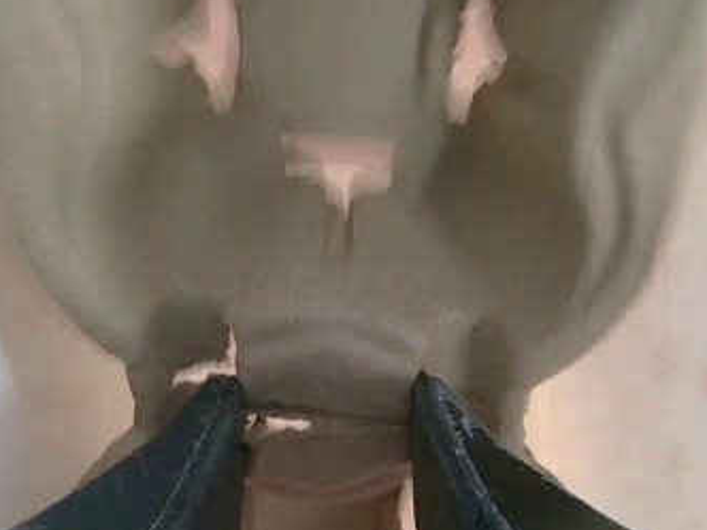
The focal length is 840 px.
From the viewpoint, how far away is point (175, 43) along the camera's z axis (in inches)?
5.79

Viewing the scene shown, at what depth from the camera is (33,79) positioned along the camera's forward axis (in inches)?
5.20

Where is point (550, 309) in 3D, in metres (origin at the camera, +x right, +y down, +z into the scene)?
(0.033, 0.008, 0.142)

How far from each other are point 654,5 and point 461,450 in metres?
0.074

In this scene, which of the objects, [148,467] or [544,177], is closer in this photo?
[148,467]

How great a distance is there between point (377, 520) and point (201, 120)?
79 mm

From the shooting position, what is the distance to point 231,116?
15.5cm

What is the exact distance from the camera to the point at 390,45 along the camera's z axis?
152mm

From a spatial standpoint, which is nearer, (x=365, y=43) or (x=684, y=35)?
(x=684, y=35)

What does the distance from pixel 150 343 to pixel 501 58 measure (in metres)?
0.079

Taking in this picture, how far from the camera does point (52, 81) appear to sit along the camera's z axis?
13.4cm

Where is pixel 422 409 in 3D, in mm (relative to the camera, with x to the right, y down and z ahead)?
(10, 21, 121)

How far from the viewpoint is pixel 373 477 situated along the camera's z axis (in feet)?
0.464

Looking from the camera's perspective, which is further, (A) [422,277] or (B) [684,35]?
(A) [422,277]

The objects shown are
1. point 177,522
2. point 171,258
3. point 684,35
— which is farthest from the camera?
point 171,258

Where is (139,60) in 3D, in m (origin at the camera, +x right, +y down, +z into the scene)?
(-0.037, -0.035, 0.143)

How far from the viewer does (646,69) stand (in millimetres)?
131

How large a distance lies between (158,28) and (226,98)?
18 millimetres

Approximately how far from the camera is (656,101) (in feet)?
0.435

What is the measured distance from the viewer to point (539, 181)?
14.5 cm

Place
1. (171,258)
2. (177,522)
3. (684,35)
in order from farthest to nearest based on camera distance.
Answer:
(171,258)
(684,35)
(177,522)

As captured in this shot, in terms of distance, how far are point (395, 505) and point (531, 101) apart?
0.242 feet
